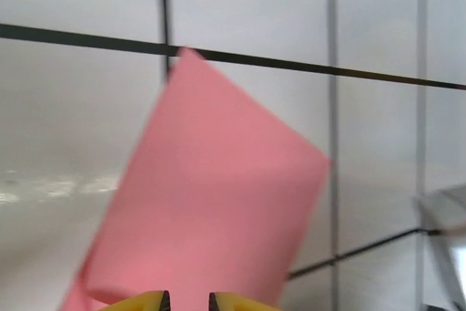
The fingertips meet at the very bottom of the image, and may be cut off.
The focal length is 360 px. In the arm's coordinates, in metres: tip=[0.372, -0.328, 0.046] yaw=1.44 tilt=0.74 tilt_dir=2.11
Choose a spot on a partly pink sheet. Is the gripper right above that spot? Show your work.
Partly pink sheet: at (214, 202)
Going straight down, the gripper lands at: (125, 272)
Error right in the picture ~ 0.038 m
Error up in the picture ~ 0.022 m
Picture right, in the arm's axes = (cos(yaw), sin(yaw)) = (cos(1.44), sin(1.44)) = (0.130, 0.991)
Picture up, in the arm's axes = (-sin(yaw), cos(yaw)) = (-0.991, 0.130)
Move = error right * picture right + error up * picture up = 0.038 * (0.130, 0.991) + 0.022 * (-0.991, 0.130) = (-0.017, 0.041) m
Goal = tip + move = (0.372, -0.328) + (-0.017, 0.041) = (0.355, -0.287) m
Distance to move = sqrt((-0.017)**2 + 0.041**2) = 0.044 m
Lined up (within 0.02 m)? 0.044 >= 0.02, so no
